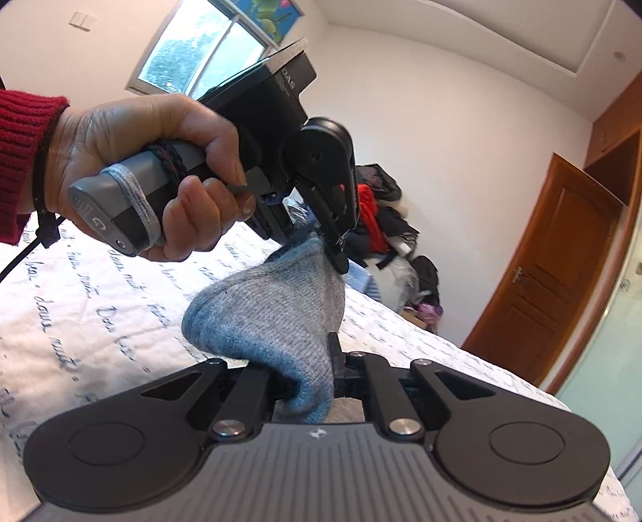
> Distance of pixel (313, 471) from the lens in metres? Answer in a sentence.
That's 0.044 m.
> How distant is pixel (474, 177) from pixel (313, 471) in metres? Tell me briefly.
Looks like 2.686 m.
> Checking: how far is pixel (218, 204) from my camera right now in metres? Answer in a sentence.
Pixel (218, 204) sits about 0.140 m away.
